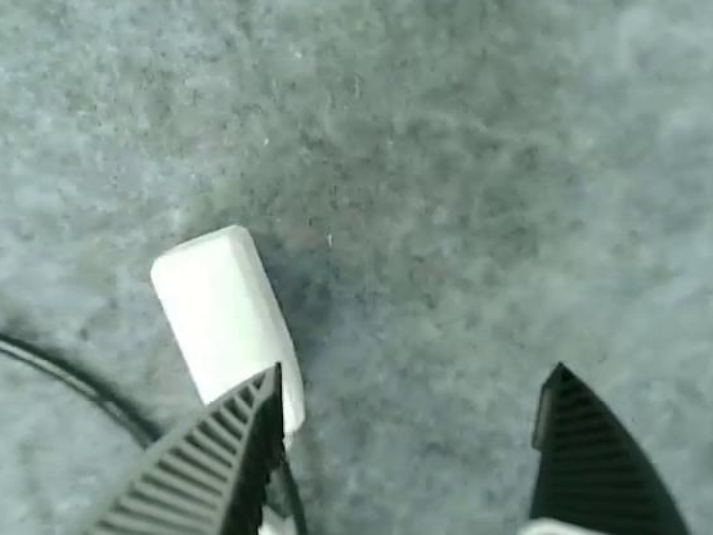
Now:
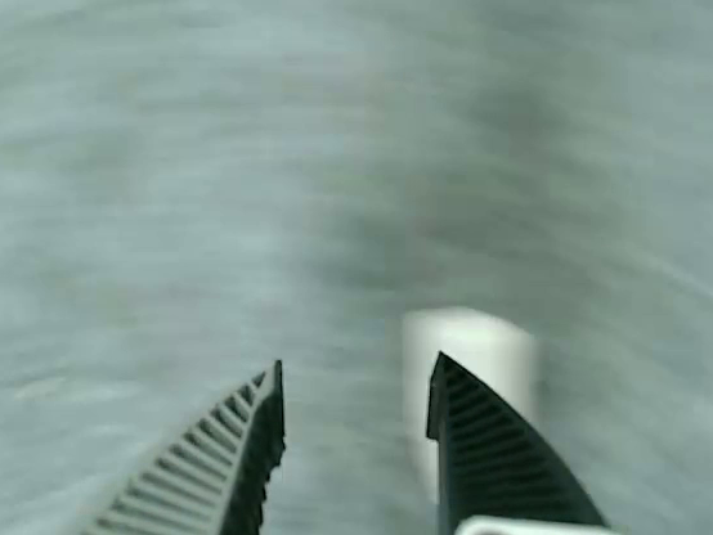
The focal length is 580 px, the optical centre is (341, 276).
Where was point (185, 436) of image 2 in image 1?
on the gripper
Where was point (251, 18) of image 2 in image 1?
out of view
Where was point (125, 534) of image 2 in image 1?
on the gripper
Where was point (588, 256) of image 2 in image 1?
[314, 121]
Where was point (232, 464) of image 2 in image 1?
on the gripper
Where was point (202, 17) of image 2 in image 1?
out of view
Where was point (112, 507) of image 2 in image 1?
on the gripper
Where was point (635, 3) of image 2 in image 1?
out of view
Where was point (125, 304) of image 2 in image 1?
out of view
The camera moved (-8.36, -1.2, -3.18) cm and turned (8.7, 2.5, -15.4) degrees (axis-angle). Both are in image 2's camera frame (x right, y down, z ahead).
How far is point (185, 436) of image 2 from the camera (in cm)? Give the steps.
Match in image 1: it moves with the camera, so can't triangulate
Estimated depth ~ 9.8 cm
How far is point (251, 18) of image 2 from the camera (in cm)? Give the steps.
Match in image 1: out of view, so can't triangulate
Estimated depth ~ 16.7 cm
